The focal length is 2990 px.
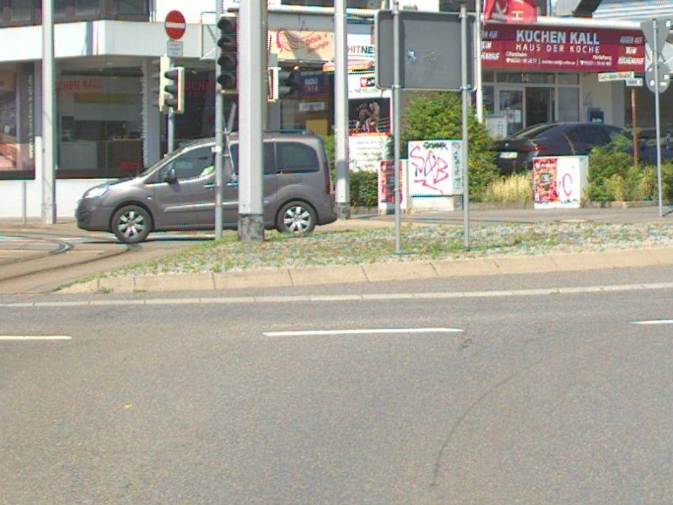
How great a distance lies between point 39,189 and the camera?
7000 centimetres

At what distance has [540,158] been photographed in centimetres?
6100

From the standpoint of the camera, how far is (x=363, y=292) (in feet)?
90.9

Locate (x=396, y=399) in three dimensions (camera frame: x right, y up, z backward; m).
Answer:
(0.35, -0.85, -17.37)

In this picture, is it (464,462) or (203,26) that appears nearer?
(464,462)

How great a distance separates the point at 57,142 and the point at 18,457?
55.4m

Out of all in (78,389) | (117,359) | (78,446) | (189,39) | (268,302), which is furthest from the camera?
(189,39)

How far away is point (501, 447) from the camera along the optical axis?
1475cm

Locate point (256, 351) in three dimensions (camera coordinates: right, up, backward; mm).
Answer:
(-555, -683, -20982)

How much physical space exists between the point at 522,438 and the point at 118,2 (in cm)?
6080

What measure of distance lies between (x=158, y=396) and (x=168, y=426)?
1.60 metres

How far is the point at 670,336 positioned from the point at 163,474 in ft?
29.0

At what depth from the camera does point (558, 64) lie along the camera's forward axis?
236 feet

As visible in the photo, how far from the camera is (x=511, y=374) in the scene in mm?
18722

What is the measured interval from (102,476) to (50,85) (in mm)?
56652

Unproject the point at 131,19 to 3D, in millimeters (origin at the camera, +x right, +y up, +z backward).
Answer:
(-4467, 5028, -65206)

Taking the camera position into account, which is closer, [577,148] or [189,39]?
[577,148]

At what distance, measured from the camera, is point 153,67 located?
239 feet

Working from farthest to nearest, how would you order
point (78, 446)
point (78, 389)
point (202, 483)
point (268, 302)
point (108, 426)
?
point (268, 302) → point (78, 389) → point (108, 426) → point (78, 446) → point (202, 483)

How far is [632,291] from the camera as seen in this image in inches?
1099

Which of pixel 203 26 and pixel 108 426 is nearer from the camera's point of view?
pixel 108 426

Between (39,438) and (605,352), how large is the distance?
5999 mm

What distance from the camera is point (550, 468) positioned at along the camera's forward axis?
13813mm
